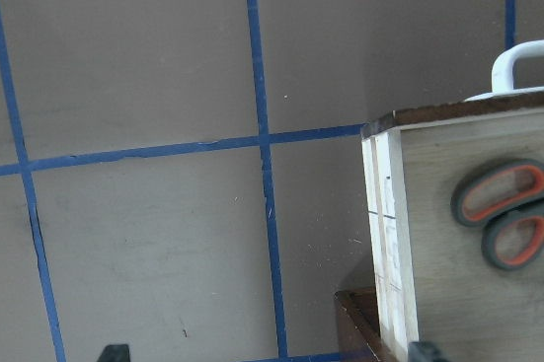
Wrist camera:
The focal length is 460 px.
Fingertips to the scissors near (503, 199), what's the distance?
Estimated at 0.265 meters.

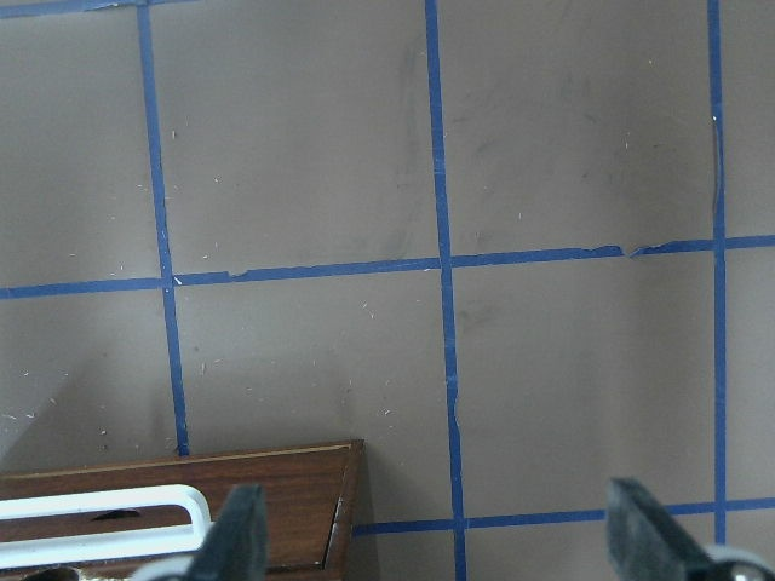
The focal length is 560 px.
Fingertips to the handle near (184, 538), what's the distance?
Estimated at 0.277 meters.

